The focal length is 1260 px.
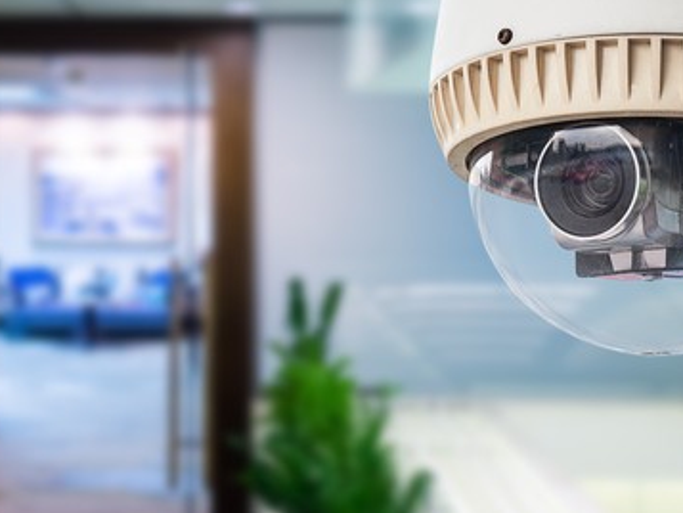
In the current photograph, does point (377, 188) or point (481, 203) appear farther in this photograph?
point (377, 188)

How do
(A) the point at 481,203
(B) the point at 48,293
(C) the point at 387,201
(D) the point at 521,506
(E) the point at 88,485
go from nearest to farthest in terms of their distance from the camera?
1. (A) the point at 481,203
2. (D) the point at 521,506
3. (C) the point at 387,201
4. (E) the point at 88,485
5. (B) the point at 48,293

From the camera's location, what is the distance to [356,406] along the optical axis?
4.17 m

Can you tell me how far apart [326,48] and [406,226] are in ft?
5.96

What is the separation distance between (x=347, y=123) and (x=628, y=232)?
438cm

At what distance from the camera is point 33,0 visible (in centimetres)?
456

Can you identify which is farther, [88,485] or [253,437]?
[88,485]

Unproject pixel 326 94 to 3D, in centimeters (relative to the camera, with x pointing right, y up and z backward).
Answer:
(-6, 65, -505)

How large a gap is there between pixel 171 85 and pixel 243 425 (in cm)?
471

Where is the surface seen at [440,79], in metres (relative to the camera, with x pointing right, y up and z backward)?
(0.04, 0.07, -0.47)

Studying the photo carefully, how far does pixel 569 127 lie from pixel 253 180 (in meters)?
4.67

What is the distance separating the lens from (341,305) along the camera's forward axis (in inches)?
183

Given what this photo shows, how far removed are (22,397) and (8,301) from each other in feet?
13.0

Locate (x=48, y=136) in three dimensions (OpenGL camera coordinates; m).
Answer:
(-3.19, 1.31, -13.52)

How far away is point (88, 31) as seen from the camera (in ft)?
16.6

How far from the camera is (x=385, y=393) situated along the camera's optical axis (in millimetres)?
3690

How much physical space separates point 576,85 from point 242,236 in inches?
184

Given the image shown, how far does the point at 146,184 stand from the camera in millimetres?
13579

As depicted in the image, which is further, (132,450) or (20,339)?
(20,339)

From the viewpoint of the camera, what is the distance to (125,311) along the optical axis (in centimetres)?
1347

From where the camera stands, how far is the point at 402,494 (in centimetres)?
306

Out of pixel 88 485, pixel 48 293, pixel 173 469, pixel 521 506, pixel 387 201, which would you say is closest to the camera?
pixel 521 506

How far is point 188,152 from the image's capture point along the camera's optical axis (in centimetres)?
497
